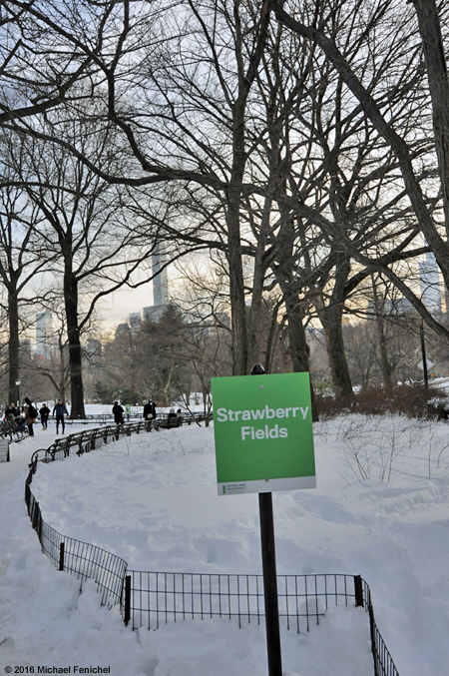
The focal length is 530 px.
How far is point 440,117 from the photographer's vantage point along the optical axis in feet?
22.6

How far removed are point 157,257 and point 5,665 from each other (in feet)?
62.4

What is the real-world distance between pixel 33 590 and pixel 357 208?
35.7 feet

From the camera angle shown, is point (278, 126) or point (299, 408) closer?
point (299, 408)

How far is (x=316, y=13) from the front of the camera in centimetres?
887

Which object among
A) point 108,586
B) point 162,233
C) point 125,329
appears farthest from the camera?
point 125,329

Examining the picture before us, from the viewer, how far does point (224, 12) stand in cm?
1187

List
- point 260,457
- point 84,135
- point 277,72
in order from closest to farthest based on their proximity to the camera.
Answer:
point 260,457 → point 84,135 → point 277,72

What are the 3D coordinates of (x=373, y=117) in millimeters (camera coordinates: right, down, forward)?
(2160, -3193, 7691)

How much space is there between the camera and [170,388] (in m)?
54.5

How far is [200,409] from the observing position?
5634 cm

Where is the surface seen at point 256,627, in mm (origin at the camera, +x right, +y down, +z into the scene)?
(299, 2671, 4902)

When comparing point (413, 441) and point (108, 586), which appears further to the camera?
point (413, 441)

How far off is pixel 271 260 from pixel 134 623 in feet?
32.9

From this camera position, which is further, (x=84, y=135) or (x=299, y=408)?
(x=84, y=135)

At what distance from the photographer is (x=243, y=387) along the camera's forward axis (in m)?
3.81

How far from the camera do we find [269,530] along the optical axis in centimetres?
381

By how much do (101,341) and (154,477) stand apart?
1862 inches

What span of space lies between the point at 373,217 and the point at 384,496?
527cm

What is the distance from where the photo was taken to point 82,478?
41.5 feet

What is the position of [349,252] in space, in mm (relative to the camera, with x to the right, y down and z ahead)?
(1999, -1370, 8477)

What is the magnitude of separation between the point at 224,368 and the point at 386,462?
20891 mm

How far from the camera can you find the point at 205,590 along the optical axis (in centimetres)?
562
